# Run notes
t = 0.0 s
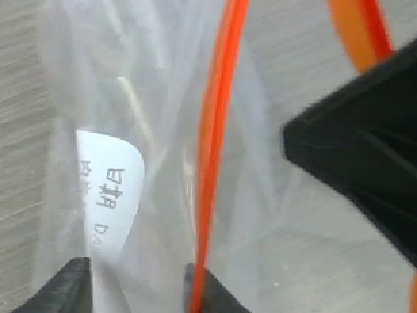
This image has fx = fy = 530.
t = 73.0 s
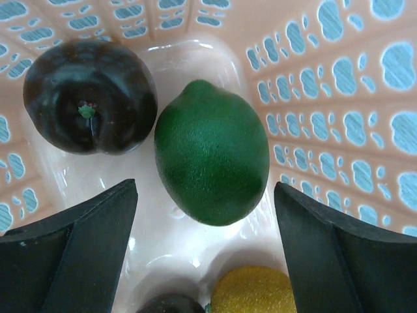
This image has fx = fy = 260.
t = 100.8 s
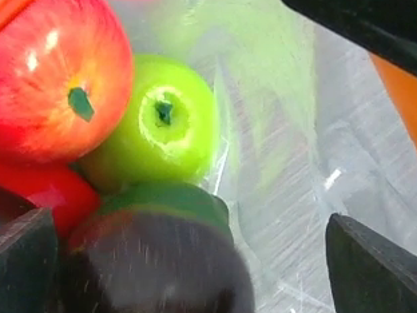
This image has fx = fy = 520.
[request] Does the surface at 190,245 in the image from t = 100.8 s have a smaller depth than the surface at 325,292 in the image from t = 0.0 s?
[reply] Yes.
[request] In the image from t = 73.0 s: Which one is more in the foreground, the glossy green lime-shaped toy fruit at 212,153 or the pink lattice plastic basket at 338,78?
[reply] The pink lattice plastic basket.
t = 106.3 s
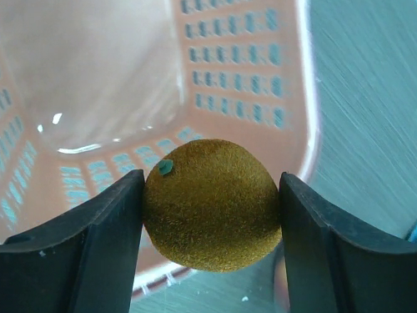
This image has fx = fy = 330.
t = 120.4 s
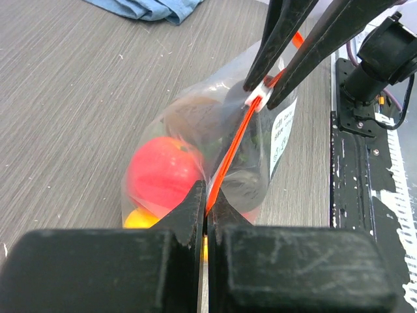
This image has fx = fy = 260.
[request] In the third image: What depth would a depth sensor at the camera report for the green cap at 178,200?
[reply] 0.181 metres.
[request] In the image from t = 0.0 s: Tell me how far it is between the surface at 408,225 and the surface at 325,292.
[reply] 0.211 metres.
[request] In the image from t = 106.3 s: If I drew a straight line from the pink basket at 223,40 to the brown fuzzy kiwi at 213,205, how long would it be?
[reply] 0.181 metres.
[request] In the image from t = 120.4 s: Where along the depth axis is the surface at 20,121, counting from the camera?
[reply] 0.359 metres.
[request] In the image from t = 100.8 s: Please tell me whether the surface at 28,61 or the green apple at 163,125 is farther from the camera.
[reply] The green apple at 163,125.
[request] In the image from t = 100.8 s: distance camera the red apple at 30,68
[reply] 0.173 metres.
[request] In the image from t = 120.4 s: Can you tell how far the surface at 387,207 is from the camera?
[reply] 0.387 metres.
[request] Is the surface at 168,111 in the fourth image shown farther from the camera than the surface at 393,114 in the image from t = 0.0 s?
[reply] Yes.
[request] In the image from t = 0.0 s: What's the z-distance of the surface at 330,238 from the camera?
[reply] 0.346 metres.
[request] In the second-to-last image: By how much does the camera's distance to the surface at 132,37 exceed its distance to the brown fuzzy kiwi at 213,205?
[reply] 0.184 metres.
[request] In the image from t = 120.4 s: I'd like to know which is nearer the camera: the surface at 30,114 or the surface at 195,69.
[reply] The surface at 30,114.
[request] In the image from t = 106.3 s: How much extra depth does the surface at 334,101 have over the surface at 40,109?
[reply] 0.165 metres.
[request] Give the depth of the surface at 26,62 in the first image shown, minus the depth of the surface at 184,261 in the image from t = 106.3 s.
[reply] 0.237 metres.
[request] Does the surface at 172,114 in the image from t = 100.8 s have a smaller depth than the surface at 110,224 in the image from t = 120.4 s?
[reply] Yes.
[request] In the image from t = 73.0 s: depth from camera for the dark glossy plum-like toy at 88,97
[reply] 0.123 metres.
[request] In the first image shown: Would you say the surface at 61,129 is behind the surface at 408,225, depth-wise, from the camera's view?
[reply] Yes.
